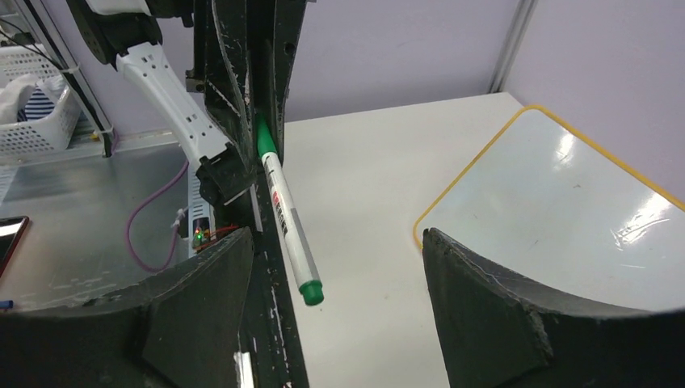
To get my fingers lined up with the marker at (303, 264), which way and how far do I move sideways?
1.5 centimeters left.
